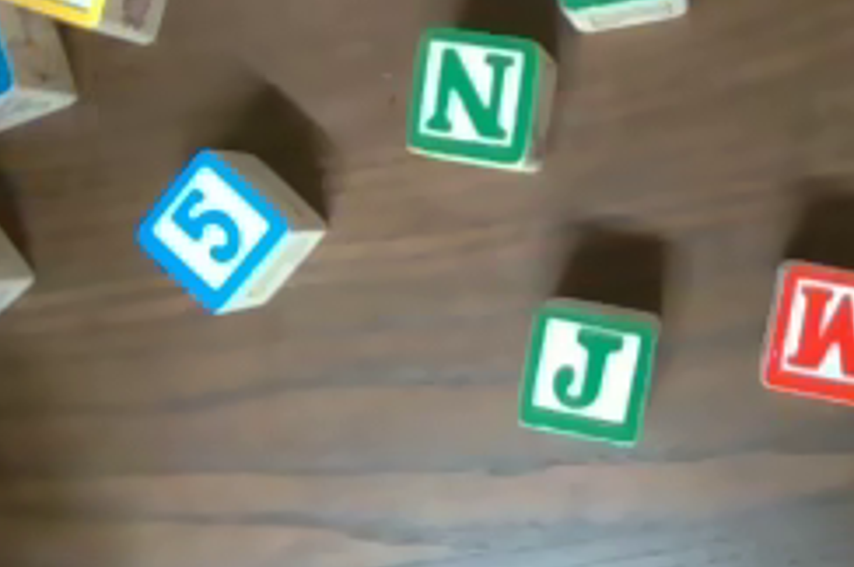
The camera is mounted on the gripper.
Question: Tell me the width of the green-topped cube at pixel (481, 103) in the real world. Report lengths in inches.
Answer: approximately 1.3in

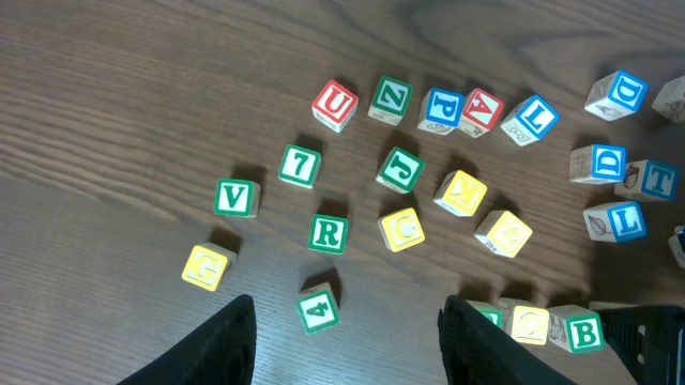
Question: Tell me the width of the green picture cube at pixel (402, 166) in the real world. Report lengths in inches.
Answer: approximately 1.2in

